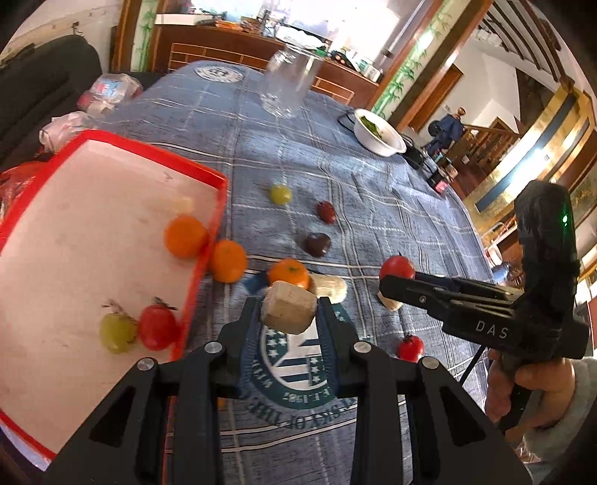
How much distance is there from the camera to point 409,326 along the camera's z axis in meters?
0.25

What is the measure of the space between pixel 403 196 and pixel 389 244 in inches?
6.93

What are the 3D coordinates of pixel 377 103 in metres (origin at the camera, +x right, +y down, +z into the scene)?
(0.542, -0.845, 1.115)

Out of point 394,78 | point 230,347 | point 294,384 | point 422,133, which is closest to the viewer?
point 230,347

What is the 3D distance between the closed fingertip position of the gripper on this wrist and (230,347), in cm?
5.8

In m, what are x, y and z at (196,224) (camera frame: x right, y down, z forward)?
(-0.075, -0.017, 0.180)

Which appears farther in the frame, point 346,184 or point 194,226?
point 346,184

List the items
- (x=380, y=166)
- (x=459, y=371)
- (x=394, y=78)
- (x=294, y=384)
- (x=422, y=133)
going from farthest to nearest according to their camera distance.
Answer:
(x=422, y=133)
(x=394, y=78)
(x=380, y=166)
(x=459, y=371)
(x=294, y=384)

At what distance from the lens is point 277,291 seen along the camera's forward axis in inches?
4.36

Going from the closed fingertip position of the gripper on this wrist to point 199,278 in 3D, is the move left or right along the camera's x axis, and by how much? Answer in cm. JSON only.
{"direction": "left", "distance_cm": 6.4}

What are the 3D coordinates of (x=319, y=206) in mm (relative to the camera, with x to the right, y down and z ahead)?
(41, -48, 285)

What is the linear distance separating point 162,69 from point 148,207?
1213 mm

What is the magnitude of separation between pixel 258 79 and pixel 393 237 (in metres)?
0.52

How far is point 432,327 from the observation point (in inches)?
10.34

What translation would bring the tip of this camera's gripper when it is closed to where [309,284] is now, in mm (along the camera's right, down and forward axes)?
(20, 1, 72)

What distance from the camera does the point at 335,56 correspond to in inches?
34.88

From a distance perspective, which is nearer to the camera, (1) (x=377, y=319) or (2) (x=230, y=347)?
(2) (x=230, y=347)

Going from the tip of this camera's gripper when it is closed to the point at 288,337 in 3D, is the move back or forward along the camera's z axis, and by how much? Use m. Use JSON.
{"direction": "forward", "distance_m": 0.060}

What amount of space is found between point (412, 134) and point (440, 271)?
4.66 m

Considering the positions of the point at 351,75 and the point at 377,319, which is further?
the point at 351,75

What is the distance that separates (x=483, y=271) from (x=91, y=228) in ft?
2.38

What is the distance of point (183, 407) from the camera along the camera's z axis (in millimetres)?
47

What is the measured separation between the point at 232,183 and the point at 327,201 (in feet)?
0.44

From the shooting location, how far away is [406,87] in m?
1.02

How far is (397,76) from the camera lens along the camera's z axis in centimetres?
96.8

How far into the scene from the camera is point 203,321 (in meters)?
0.17

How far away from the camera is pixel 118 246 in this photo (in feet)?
0.53
